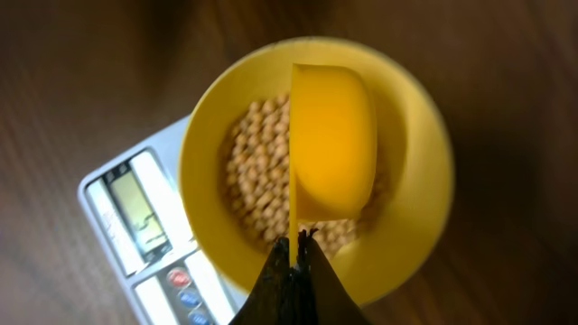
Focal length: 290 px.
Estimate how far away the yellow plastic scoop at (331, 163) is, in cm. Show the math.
Physical span: about 2.8 cm
Opposite edges: (290, 163), (374, 164)
Span in pixels = sqrt((374 - 290)^2 + (164 - 163)^2) = 84 px
Depth = focal length * physical span / span in pixels = 290 * 2.8 / 84 = 9.7 cm
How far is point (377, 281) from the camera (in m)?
0.127
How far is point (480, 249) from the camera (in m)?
0.205
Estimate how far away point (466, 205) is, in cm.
20.7
